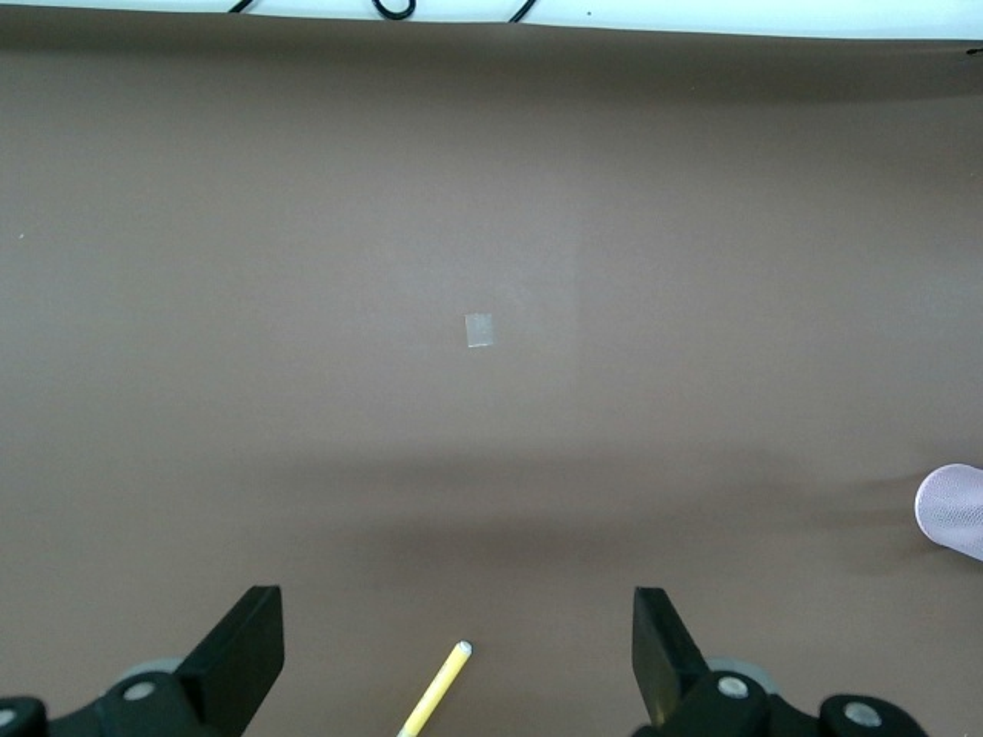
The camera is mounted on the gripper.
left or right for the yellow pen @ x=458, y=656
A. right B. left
B.
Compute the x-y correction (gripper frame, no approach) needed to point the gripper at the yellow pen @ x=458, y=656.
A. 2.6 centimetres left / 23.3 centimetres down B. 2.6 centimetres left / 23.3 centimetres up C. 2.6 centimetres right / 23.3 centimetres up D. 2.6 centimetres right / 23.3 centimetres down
A.
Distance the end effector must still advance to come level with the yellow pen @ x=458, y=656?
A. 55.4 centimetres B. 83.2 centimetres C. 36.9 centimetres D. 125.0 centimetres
C.
